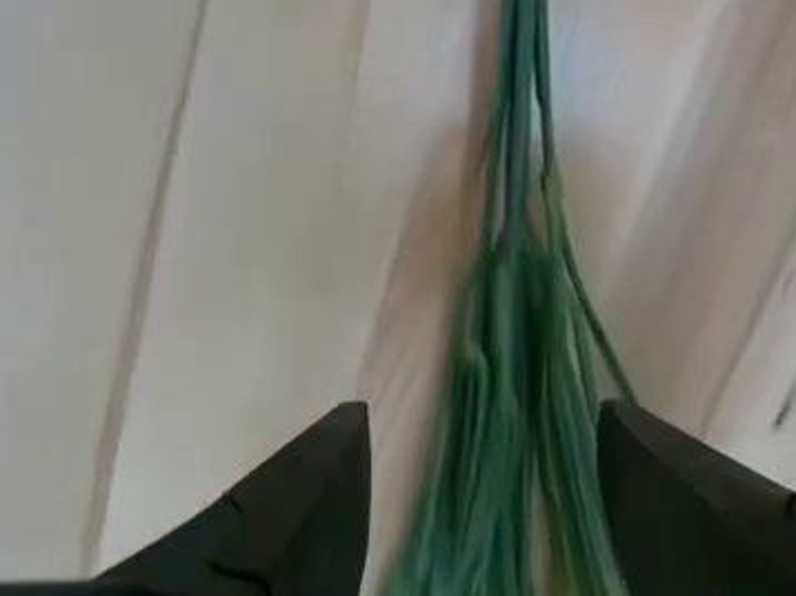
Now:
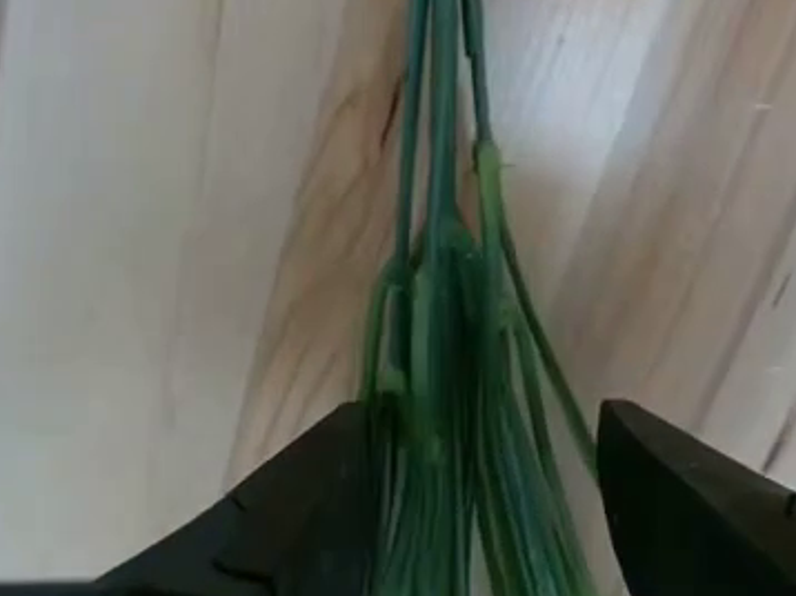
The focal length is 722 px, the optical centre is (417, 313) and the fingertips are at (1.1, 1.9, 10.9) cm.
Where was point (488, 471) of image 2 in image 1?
[549, 429]
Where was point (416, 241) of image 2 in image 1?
[496, 245]
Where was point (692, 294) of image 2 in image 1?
[717, 285]
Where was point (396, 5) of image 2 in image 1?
[488, 70]
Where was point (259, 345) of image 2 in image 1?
[373, 330]
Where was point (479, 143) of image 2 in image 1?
[545, 171]
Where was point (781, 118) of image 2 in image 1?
[786, 149]
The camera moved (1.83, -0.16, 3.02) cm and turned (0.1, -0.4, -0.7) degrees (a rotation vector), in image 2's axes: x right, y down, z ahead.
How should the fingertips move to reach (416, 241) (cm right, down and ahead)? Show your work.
Same point in image 1: (496, 245)
Lens distortion: small
Without the rotation = (496, 245) rotated by (-0.1, 0.4, 0.7) degrees = (502, 247)
Disparity in x = 502 - 416 = 86 px
Pixels from centre = 502 - 417 = 85 px
Depth = (focal length * move right - pixels from centre * move ahead) / disparity = (722 * 1.83 - 85 * 3.02) / 86 = (1321.26 - 256.7) / 86 = 1064.56 / 86 = 12.4 cm
Right of the camera = (x - centre x) * depth / focal length = (416 - 417) * 12.4 / 722 = 0.0 cm
Down from the camera = (y - centre y) * depth / focal length = (241 - 313) * 12.4 / 722 = -1.2 cm
From the fingertips = (right, down, depth) - fingertips = (0.0, -1.2, 12.4) - (1.1, 1.9, 10.9) = (-1.1, -3.1, 1.5) cm
Would the fingertips close on that exact spot? no
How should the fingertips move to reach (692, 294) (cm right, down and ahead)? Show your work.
Same point in image 1: (717, 285)
Lens distortion: small
Without the rotation = (717, 285) rotated by (-0.1, 0.4, 0.7) degrees = (723, 290)
Disparity in x = 723 - 692 = 31 px
Pixels from centre = 723 - 417 = 306 px
Depth = (focal length * move right - pixels from centre * move ahead) / disparity = (722 * 1.83 - 306 * 3.02) / 31 = (1321.26 - 924.12) / 31 = 397.14 / 31 = 12.8 cm
Right of the camera = (x - centre x) * depth / focal length = (692 - 417) * 12.8 / 722 = 4.9 cm
Down from the camera = (y - centre y) * depth / focal length = (294 - 313) * 12.8 / 722 = -0.3 cm
From the fingertips = (right, down, depth) - fingertips = (4.9, -0.3, 12.8) - (1.1, 1.9, 10.9) = (3.8, -2.2, 1.9) cm
Would the fingertips close on that exact spot? no
